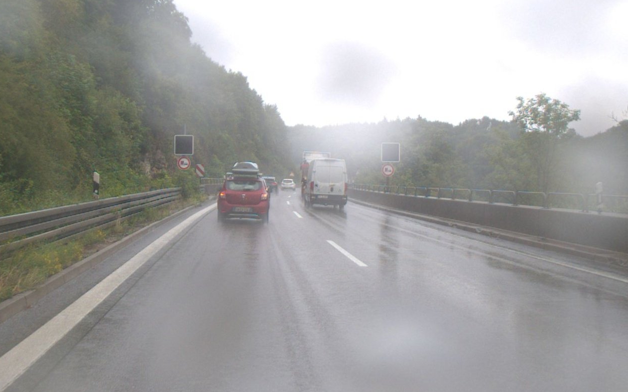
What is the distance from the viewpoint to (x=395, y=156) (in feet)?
159

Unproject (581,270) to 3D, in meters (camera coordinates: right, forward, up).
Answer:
(5.90, 18.36, -1.58)

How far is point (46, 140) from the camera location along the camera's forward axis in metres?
20.7

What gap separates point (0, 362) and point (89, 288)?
4.17 meters

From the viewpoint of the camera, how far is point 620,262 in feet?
51.6

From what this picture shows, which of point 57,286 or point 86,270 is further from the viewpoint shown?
point 86,270

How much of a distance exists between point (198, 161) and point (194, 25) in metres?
7.36

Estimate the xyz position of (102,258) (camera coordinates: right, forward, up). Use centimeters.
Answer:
(-369, 1399, -104)

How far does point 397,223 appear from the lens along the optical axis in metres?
48.4

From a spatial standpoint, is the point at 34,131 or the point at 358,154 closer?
the point at 34,131

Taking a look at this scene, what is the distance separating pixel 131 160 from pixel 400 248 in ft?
58.9

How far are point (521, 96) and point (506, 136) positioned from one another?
2.22 metres

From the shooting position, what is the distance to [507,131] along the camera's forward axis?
44.6 metres

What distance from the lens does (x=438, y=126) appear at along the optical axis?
47842 mm

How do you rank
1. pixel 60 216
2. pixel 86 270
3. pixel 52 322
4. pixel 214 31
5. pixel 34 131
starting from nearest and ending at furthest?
pixel 52 322
pixel 86 270
pixel 60 216
pixel 34 131
pixel 214 31

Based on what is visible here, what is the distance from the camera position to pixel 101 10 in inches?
2907

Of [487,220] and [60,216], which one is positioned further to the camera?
[487,220]

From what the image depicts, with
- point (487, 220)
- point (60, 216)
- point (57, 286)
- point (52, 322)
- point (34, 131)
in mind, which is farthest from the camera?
point (487, 220)

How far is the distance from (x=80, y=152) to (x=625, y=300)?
68.6ft

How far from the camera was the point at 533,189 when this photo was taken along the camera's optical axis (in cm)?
4200

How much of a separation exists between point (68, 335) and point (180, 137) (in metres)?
39.0

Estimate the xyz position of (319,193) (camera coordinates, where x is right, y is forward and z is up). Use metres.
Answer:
(0.26, 41.77, 0.13)

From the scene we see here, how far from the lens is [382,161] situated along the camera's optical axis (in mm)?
48408
